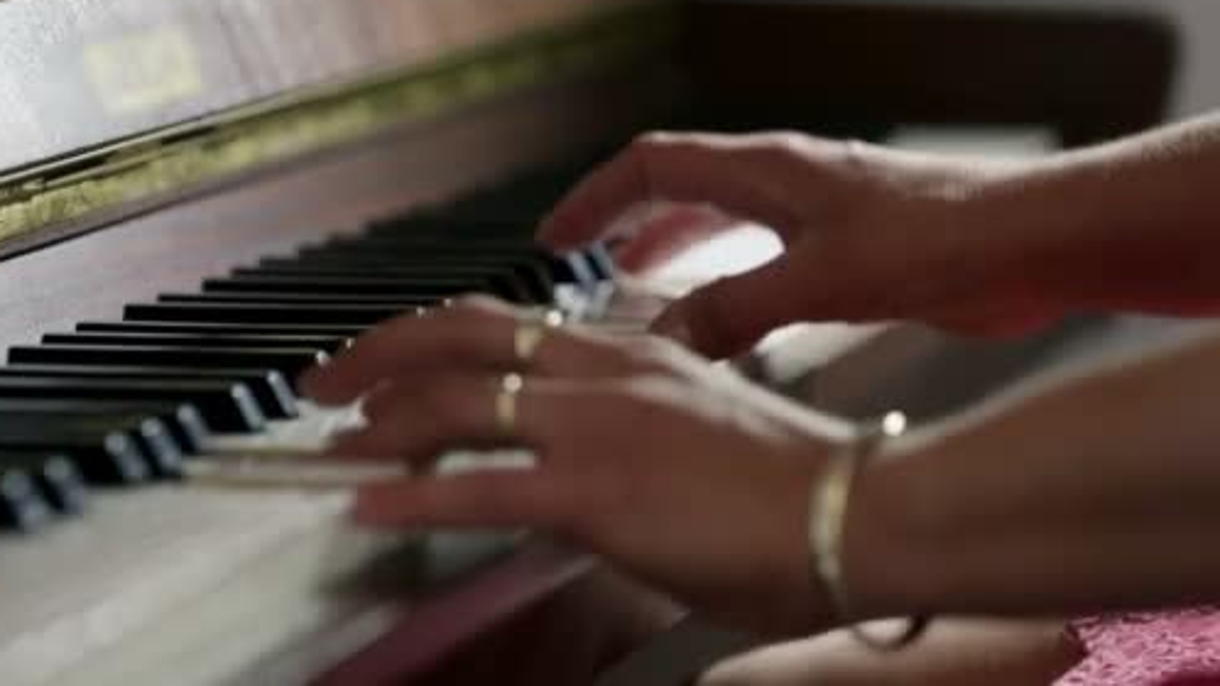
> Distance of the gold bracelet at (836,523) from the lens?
The depth is 95.9 centimetres.
